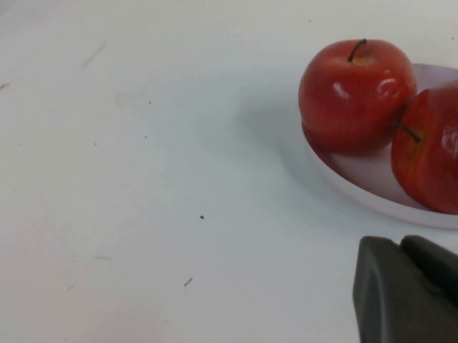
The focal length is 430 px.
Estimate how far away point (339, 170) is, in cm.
31.2
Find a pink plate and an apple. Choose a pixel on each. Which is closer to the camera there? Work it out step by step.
Pink plate: pixel (366, 179), depth: about 30.7 cm
Apple: pixel (358, 86), depth: about 27.8 cm
Comparison: 27.8 < 30.7
Closer: apple
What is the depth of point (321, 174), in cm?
32.2
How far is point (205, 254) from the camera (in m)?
0.27
